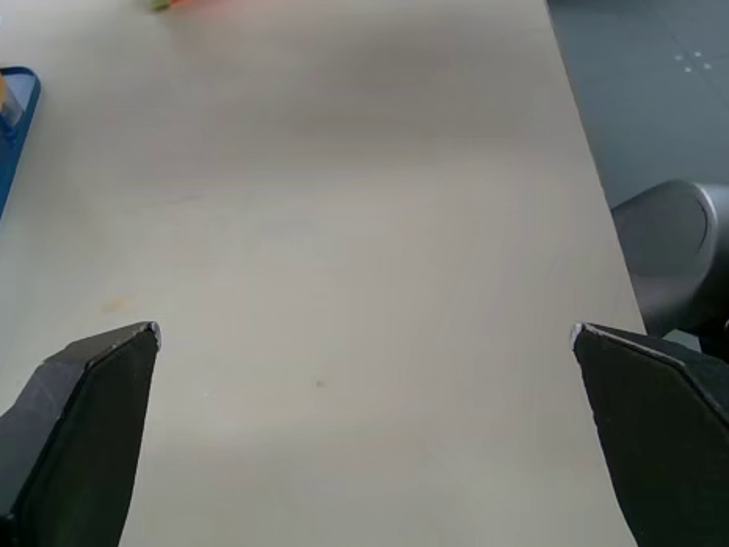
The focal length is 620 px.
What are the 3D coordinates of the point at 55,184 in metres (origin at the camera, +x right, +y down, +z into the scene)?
(-0.149, -0.043, 0.289)

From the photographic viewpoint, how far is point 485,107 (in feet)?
0.955

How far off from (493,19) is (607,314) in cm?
17.7

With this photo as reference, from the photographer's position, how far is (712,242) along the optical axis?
1.162 ft

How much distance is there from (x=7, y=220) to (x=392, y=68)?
199mm

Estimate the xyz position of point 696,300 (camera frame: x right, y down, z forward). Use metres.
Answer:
(0.187, 0.016, 0.361)

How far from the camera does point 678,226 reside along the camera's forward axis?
1.224 feet

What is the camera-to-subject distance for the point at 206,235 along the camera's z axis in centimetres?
26.1

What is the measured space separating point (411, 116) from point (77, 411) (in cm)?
24.6

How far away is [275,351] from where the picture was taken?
0.743 ft

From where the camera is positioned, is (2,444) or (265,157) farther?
(265,157)

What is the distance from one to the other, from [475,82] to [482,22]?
46 mm

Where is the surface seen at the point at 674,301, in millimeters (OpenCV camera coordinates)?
(178, 17, 367)

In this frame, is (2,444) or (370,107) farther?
(370,107)

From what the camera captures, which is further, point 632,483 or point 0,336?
point 0,336

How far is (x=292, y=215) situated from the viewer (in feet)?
0.861

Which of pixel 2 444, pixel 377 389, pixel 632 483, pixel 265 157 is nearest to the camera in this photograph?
pixel 2 444

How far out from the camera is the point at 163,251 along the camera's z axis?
0.259 metres

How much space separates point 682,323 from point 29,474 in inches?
15.20

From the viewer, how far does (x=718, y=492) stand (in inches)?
2.75

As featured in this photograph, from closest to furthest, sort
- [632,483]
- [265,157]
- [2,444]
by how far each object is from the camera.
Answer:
[2,444], [632,483], [265,157]

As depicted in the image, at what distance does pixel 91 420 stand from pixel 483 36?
0.298 meters

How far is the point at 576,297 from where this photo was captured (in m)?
0.232
